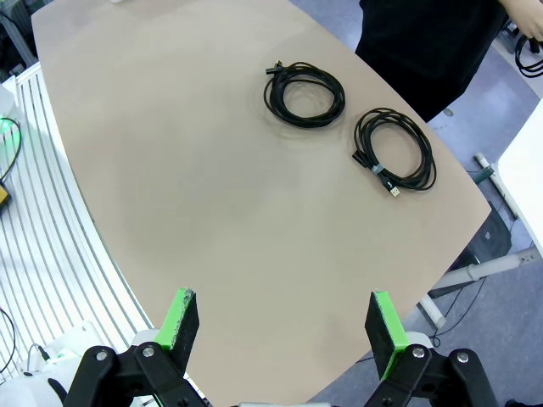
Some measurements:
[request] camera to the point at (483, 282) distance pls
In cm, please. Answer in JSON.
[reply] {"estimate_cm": 137.6}
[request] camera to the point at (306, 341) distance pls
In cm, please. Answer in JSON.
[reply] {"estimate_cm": 39.7}
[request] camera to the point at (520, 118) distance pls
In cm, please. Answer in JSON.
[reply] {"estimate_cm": 187.4}
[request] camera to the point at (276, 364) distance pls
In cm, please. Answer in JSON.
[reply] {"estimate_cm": 38.3}
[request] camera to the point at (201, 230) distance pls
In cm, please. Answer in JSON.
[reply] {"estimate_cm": 43.3}
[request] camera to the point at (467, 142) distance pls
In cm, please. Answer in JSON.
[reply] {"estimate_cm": 168.4}
